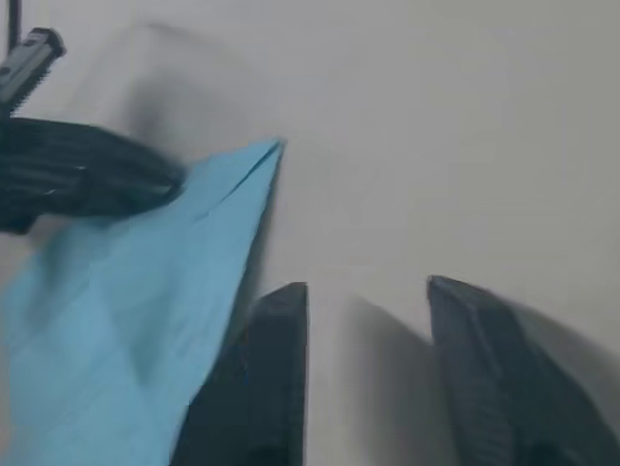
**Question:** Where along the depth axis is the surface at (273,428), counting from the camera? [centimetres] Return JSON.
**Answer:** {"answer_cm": 6.0}

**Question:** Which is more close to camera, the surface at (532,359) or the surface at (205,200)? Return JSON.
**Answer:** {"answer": "surface at (532,359)"}

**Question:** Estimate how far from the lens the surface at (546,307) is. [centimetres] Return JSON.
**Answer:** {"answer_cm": 9.3}

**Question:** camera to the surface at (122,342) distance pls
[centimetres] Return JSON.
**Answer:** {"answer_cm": 15.9}

